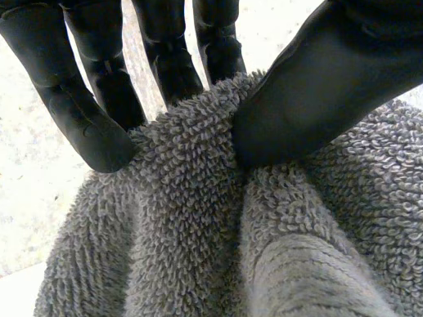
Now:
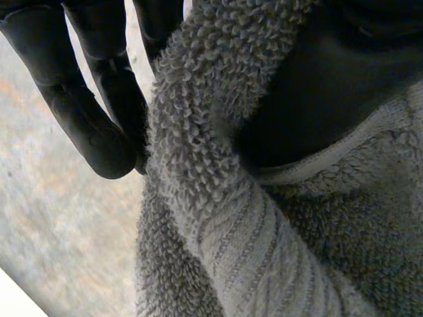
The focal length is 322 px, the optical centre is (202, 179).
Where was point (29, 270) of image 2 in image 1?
out of view
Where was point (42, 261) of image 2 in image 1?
out of view
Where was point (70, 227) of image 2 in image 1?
out of view
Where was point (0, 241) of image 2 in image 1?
out of view
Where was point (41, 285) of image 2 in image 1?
out of view
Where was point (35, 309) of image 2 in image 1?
out of view
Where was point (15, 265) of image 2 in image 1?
out of view
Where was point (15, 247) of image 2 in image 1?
out of view
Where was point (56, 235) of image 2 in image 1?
out of view
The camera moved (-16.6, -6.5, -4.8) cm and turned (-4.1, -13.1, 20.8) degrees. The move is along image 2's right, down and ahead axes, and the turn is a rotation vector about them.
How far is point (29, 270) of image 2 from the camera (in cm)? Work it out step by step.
Same point in image 1: out of view, so can't triangulate
Depth by eye ≈ 59.9 cm
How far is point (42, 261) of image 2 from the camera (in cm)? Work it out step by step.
Same point in image 1: out of view, so can't triangulate
Depth by eye ≈ 60.1 cm
